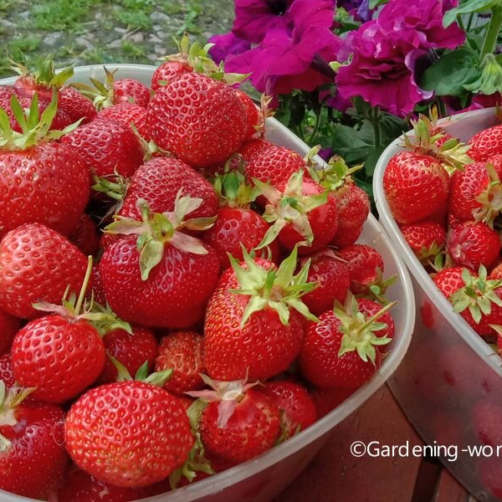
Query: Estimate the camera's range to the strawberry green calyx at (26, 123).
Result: 35.4 cm.
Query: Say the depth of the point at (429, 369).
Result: 41.8 cm.
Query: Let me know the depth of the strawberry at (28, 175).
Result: 34.7 cm.
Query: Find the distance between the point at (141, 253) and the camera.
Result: 34.0 cm.
